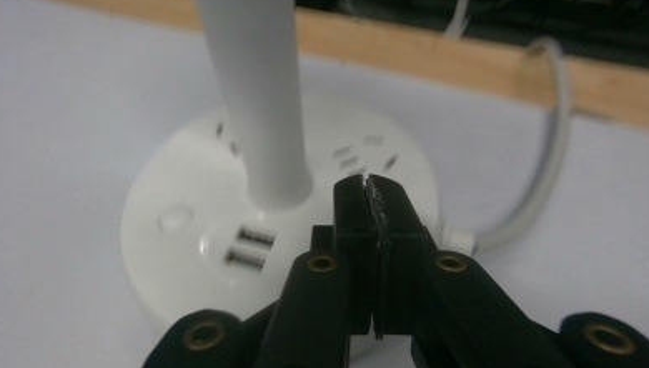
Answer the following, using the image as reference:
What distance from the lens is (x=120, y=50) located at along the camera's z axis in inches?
10.09

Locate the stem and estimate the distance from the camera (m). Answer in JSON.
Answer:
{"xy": [257, 87], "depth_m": 0.091}

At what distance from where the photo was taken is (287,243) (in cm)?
11.7

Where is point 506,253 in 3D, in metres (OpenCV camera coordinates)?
(0.074, 0.029, 0.146)

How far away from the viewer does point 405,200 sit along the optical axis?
3.54 inches

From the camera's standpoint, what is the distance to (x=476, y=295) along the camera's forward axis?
2.47 inches

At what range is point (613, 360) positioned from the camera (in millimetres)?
51

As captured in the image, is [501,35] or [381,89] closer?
[381,89]

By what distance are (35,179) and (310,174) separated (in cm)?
14.7

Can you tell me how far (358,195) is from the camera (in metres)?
0.095

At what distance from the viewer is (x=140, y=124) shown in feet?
0.671

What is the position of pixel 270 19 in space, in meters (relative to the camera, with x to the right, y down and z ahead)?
(-0.012, -0.036, 0.080)

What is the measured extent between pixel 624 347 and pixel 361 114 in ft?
0.405

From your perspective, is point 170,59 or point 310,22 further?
point 310,22

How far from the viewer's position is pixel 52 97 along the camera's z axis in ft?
0.732

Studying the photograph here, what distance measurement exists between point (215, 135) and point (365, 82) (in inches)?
4.32

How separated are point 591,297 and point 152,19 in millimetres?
376

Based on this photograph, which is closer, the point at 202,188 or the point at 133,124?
the point at 202,188
